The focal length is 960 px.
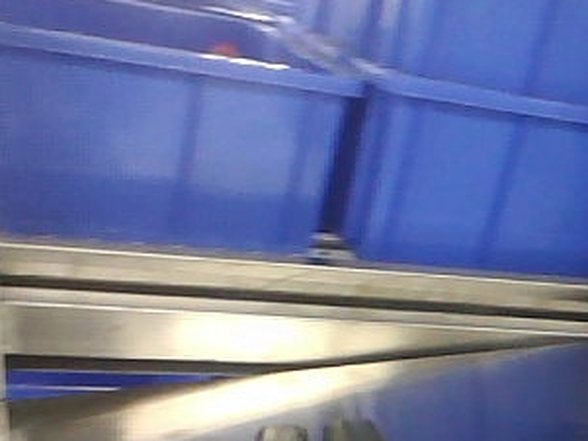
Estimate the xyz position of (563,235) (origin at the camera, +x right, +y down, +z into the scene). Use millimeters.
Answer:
(252, 14, 902)

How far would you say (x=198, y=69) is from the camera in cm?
77.1

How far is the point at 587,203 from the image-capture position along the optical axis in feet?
2.944

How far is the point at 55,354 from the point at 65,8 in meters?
0.473

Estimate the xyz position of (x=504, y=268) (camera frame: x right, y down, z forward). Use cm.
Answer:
(19.7, 4.5, 89.7)

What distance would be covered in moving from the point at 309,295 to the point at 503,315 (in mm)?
186

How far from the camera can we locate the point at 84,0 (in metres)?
1.025

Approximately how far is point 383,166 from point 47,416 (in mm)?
345

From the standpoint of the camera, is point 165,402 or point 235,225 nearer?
point 165,402

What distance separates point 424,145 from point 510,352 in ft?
0.621

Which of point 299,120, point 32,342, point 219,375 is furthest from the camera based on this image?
point 299,120

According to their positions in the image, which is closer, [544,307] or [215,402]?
[215,402]

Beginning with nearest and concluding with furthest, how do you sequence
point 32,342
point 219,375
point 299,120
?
point 32,342
point 219,375
point 299,120

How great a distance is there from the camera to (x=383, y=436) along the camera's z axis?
65.4 cm

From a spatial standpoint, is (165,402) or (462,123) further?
(462,123)

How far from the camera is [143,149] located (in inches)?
31.27

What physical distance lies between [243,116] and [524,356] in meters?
0.305

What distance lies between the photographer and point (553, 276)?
2.894 feet

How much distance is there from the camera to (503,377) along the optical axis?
2.460 ft

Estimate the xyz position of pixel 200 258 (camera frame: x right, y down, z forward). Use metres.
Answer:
(-0.073, 0.030, 0.750)

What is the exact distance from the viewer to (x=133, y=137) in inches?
31.03

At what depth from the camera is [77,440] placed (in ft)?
2.067

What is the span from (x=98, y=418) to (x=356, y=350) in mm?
215
